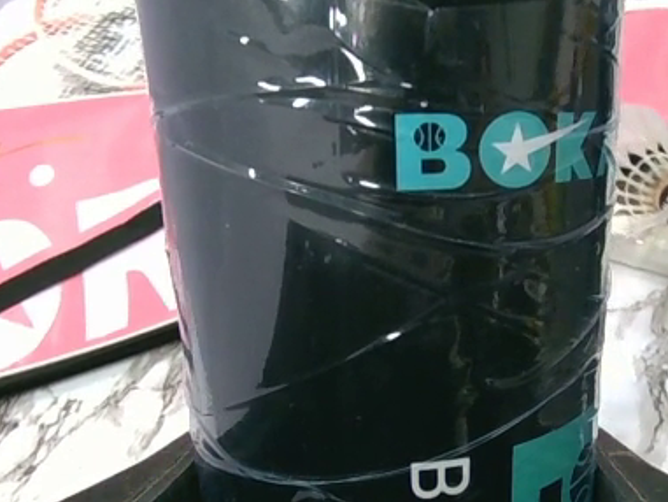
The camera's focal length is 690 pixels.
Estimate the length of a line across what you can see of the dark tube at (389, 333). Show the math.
Real span ≈ 5.8 cm
Endpoints: (183, 333), (602, 333)
Span in pixels = 602 - 183 = 419 px
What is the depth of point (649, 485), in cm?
10.1
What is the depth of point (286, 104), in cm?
7.3
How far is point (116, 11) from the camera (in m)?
0.552
